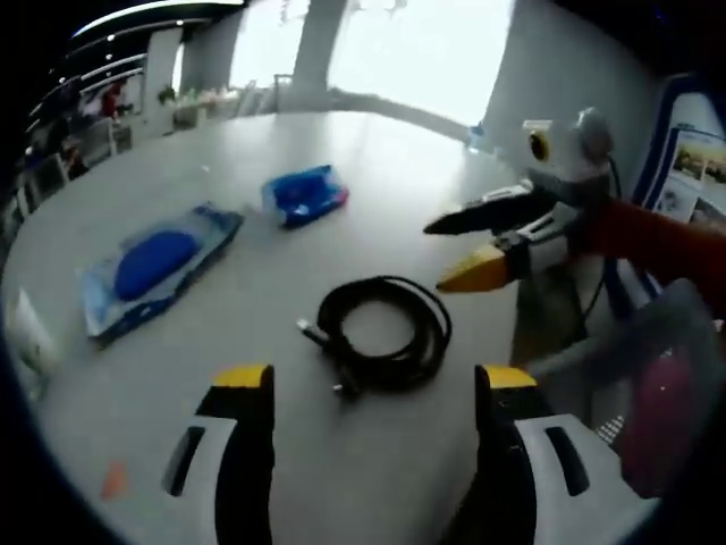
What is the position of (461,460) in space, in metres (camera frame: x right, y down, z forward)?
(0.062, 0.137, 0.120)

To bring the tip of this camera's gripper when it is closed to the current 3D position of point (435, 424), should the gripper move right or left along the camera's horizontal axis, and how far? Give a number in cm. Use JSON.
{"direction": "right", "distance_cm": 4.7}

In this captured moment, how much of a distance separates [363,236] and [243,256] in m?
0.145

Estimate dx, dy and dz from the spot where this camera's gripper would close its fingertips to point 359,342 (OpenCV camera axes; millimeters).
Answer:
(-8, 10, 61)

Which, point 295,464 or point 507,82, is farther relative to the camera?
point 507,82

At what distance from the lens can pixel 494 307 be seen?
9.79 inches

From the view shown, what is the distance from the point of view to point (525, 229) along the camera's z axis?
0.478 ft

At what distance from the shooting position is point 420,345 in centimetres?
18.3

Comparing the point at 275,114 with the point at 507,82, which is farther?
the point at 507,82

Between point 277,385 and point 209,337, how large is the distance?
0.068m

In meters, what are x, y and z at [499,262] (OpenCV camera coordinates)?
(0.079, -0.002, 0.136)

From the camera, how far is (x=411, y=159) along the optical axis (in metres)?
0.661

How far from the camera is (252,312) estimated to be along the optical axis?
0.593 ft

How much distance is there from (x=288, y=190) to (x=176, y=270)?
0.570 ft

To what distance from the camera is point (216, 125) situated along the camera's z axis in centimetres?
70.9

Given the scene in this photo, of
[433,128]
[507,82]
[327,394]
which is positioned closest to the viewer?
[327,394]

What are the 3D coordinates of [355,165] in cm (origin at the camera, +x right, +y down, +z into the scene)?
(-3.9, -22.6, 50.6)

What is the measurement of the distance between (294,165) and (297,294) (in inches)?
13.61

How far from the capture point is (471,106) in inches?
64.10

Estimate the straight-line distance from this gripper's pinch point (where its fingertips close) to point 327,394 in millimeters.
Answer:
52

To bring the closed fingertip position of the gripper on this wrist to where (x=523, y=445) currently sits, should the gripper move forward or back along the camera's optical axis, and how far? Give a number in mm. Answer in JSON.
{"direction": "back", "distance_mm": 77}

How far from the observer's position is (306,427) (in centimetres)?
12.5

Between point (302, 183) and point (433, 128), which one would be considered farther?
point (433, 128)

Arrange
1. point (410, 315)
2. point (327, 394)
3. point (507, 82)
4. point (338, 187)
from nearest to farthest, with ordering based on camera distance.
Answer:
point (327, 394) → point (410, 315) → point (338, 187) → point (507, 82)

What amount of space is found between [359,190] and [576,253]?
0.345m

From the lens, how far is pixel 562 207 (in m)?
0.143

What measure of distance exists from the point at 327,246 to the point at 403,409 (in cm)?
18.6
